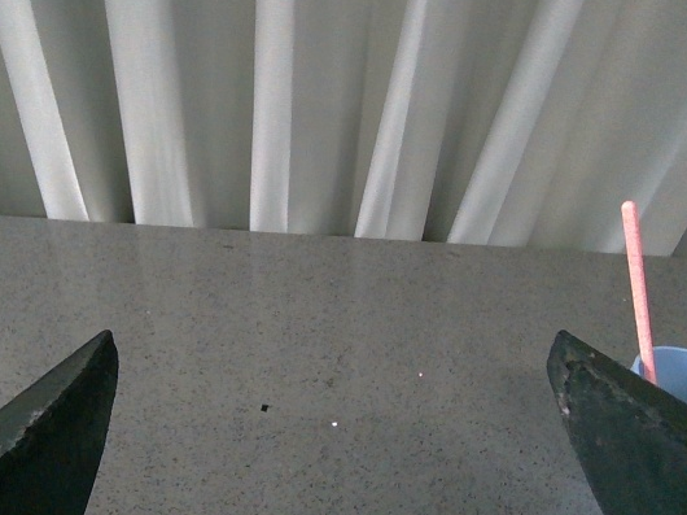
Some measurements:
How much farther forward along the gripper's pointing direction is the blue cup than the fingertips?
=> 7.5 inches
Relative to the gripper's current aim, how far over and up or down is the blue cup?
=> right 10.5 inches, then down 7.2 inches
